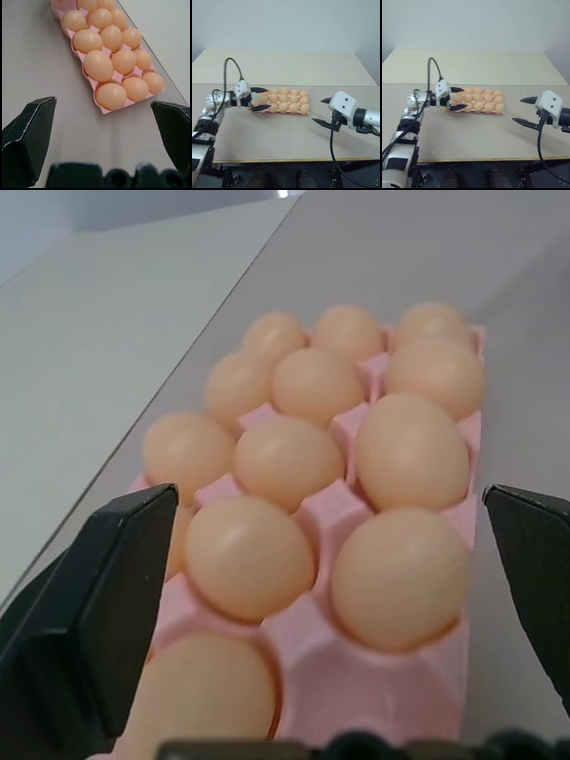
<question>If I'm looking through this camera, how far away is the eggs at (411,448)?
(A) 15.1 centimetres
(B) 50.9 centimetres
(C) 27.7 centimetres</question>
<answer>(A)</answer>
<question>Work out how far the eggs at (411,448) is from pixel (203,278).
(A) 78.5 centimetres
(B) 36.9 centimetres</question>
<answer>(B)</answer>
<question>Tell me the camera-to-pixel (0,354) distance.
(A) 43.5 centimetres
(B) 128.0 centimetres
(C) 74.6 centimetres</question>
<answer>(A)</answer>
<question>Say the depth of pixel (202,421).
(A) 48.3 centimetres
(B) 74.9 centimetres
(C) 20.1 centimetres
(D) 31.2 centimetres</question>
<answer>(C)</answer>
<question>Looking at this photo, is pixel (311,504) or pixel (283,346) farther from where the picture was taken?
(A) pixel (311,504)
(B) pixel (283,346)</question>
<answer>(B)</answer>
